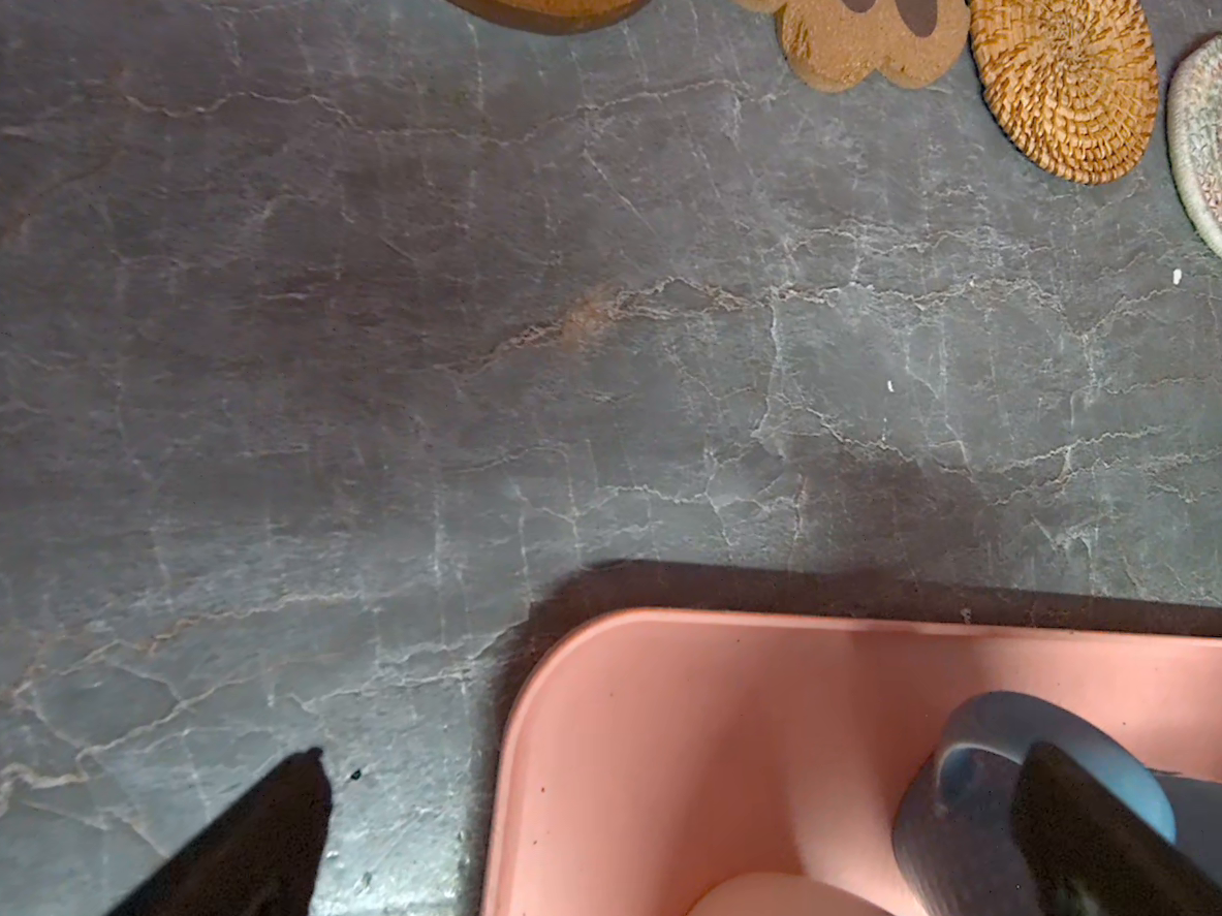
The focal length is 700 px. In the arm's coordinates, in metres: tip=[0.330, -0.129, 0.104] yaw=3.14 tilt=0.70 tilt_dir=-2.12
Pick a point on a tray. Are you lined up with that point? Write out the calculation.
Tray: at (716, 745)
Where the gripper would land, going straight down: (515, 642)
Offset right in the picture ≈ 0.057 m
Offset up in the picture ≈ -0.031 m
Picture right, in the arm's axes = (cos(yaw), sin(yaw)) = (cos(3.14), sin(3.14)) = (-1.000, 0.002)
Picture up, in the arm's axes = (-sin(yaw), cos(yaw)) = (-0.002, -1.000)
Move = offset right × picture right + offset up × picture up = 0.057 × (-1.000, 0.002) + (-0.031) × (-0.002, -1.000) = (-0.057, 0.031) m
Target = tip + move = (0.330, -0.129) + (-0.057, 0.031) = (0.273, -0.098) m
Length of the move = √((-0.057)² + 0.031²) = 0.065 m
Lined up (within 0.02 m)? 0.065 ≥ 0.02, so no
